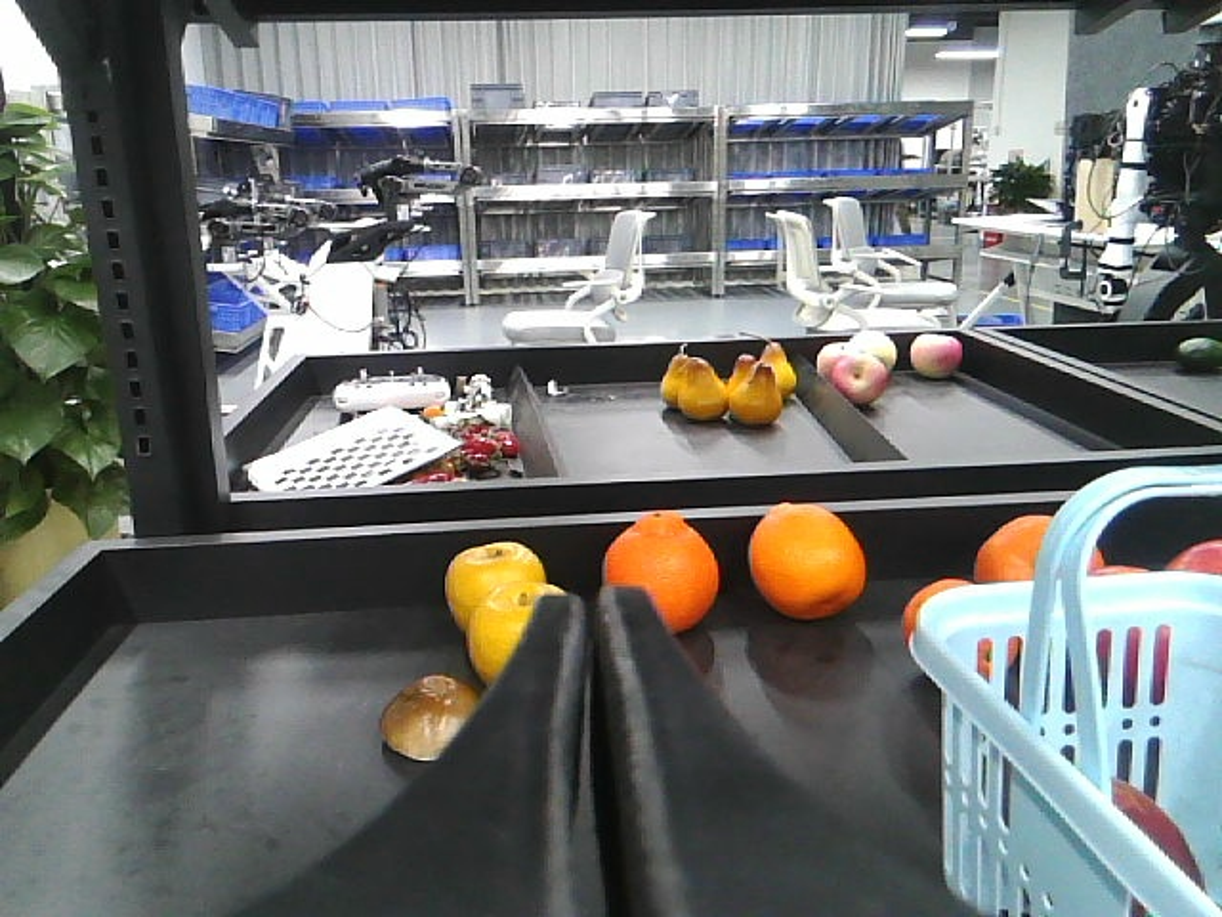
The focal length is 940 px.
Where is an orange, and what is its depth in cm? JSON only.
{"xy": [659, 554], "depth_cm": 72.9}
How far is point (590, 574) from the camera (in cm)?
82.2
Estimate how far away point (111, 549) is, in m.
0.771
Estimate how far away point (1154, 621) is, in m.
0.485
